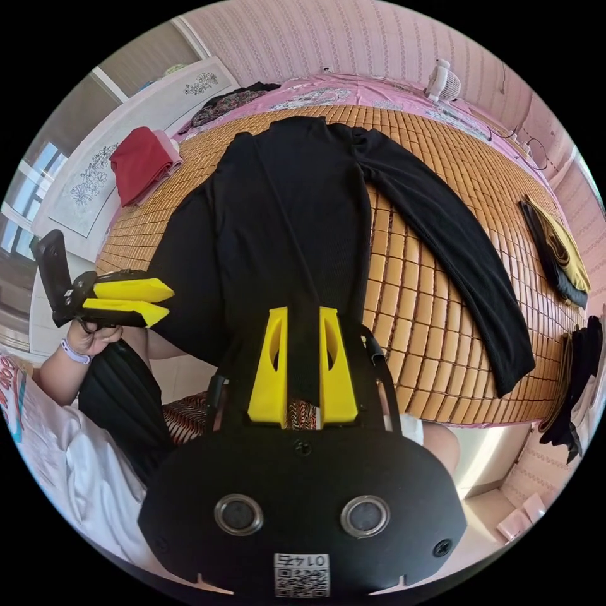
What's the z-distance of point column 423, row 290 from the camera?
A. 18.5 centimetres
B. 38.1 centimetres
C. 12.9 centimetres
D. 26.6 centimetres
A.

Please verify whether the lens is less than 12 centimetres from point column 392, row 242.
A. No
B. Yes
A.

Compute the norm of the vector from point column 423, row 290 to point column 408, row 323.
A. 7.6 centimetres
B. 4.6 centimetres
B.

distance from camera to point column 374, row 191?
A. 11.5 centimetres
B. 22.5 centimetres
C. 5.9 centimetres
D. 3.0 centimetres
B.

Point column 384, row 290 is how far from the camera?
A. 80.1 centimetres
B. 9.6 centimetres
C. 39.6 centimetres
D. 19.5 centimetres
D.

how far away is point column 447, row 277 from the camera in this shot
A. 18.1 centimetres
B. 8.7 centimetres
A.

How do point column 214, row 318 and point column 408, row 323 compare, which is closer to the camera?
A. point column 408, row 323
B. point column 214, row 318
A.

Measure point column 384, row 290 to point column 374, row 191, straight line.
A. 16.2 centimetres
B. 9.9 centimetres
A.

